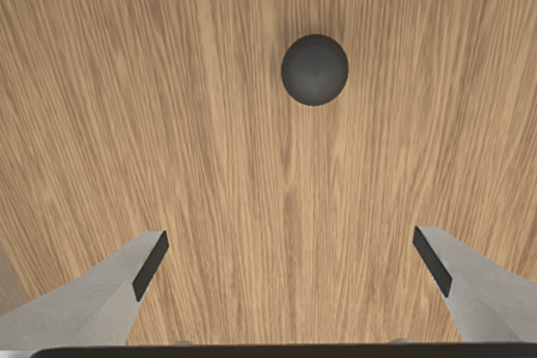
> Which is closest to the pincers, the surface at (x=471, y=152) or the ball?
The ball
